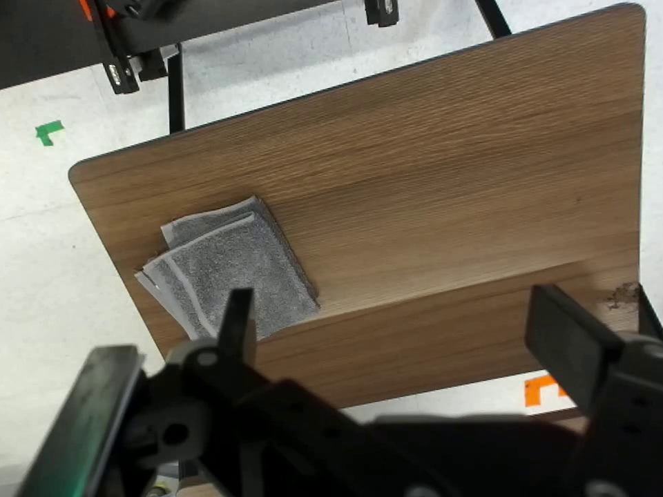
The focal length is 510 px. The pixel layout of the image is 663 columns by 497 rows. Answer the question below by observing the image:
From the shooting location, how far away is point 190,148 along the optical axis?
22.04 inches

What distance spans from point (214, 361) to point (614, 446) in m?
0.076

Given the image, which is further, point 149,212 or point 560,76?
point 149,212

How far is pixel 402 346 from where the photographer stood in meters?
0.702

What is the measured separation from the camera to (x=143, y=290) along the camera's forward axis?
0.652 m

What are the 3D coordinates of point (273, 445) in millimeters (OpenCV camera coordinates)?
(-10, 34, 86)

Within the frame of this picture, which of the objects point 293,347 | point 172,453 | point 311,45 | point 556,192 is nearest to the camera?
point 172,453

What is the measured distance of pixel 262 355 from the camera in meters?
0.707

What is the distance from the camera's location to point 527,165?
58.0cm

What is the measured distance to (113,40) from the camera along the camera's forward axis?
0.489 meters

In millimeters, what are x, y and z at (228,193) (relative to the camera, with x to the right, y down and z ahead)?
(-121, -64, 587)

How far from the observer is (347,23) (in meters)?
1.122

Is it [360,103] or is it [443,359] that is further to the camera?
[443,359]

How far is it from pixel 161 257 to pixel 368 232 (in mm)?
253

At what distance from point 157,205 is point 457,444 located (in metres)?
0.558

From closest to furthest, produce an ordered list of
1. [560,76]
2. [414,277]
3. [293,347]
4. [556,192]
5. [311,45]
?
1. [560,76]
2. [556,192]
3. [414,277]
4. [293,347]
5. [311,45]

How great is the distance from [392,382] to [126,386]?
668mm

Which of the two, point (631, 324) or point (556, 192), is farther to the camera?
point (631, 324)

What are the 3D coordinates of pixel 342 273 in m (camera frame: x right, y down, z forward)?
(0.013, 0.031, 0.641)

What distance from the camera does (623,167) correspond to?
0.581 metres

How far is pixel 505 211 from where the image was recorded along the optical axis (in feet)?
1.990

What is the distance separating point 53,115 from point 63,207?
240mm

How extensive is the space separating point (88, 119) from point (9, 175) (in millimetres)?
271
